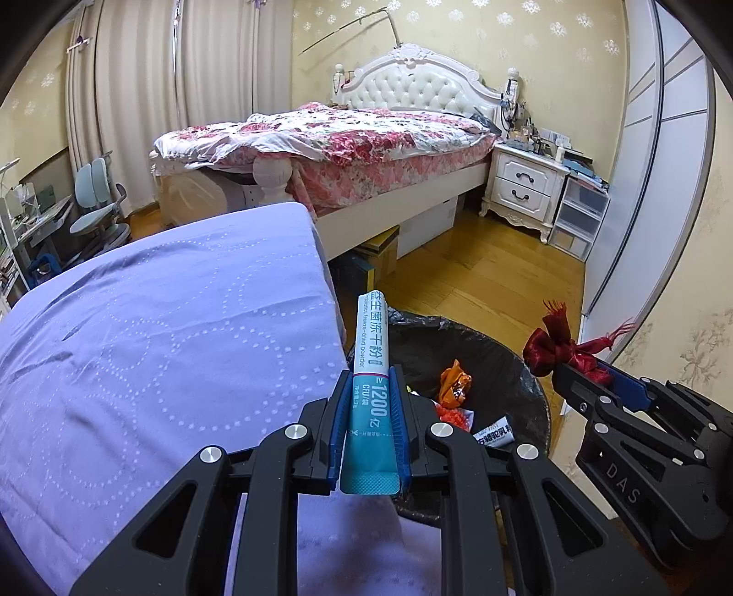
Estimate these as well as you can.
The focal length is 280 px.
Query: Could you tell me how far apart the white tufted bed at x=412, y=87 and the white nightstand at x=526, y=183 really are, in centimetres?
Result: 133.6
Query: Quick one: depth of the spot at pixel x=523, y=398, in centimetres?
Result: 31.5
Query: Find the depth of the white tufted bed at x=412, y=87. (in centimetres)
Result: 186.7
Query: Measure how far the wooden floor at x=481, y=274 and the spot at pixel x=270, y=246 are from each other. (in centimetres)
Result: 121.5
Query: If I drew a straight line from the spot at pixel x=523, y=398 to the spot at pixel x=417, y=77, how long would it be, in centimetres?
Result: 257.6
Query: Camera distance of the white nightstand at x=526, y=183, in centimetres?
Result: 149.0
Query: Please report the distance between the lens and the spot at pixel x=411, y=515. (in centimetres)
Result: 20.3
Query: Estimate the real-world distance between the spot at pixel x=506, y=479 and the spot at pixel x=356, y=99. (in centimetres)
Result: 309.4
